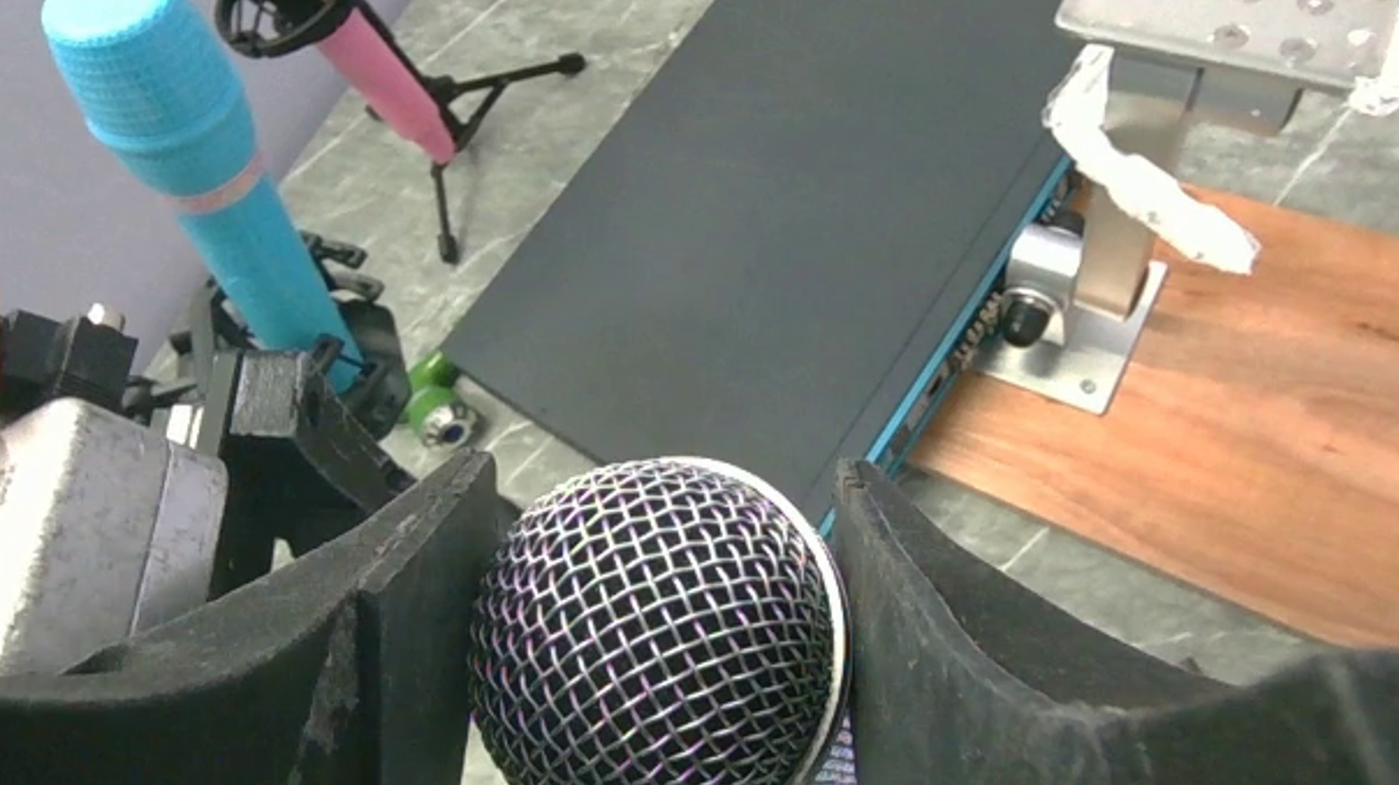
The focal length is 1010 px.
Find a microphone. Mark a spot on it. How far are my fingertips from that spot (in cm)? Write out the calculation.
Where the fingertips would meet: at (667, 478), depth ≈ 14.9 cm
Microphone: at (656, 691), depth ≈ 11.1 cm
Forward = object depth - fingertip depth = 11.1 - 14.9 = -3.8 cm
Right of the fingertips ≈ 0.0 cm
Down from the fingertips ≈ 1.9 cm
Distance = √(forward² + right² + down²) = √((-3.8)² + 0.0² + 1.9²) = 4.2 cm
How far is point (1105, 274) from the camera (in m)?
0.480
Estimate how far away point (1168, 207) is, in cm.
35.9
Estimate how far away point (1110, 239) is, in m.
0.450
